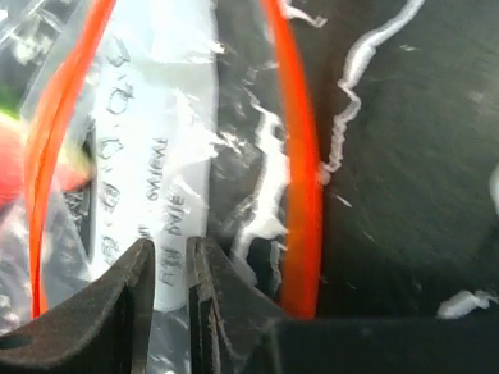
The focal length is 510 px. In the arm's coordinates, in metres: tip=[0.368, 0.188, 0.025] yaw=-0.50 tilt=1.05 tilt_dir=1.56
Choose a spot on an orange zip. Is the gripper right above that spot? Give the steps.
Orange zip: at (298, 170)
Going straight down, the gripper lands at: (191, 243)
Gap right in the picture ≈ 0.036 m
Gap up in the picture ≈ 0.022 m
Picture right, in the arm's axes = (cos(yaw), sin(yaw)) = (cos(-0.50), sin(-0.50)) = (0.878, -0.479)
Picture up, in the arm's axes = (-sin(yaw), cos(yaw)) = (0.479, 0.878)
Move = gap right × picture right + gap up × picture up = 0.036 × (0.878, -0.479) + 0.022 × (0.479, 0.878) = (0.042, 0.002) m
Goal = tip + move = (0.368, 0.188) + (0.042, 0.002) = (0.410, 0.190) m
Length of the move = √(0.042² + 0.002²) = 0.042 m
Lined up (within 0.02 m)? 0.042 ≥ 0.02, so no
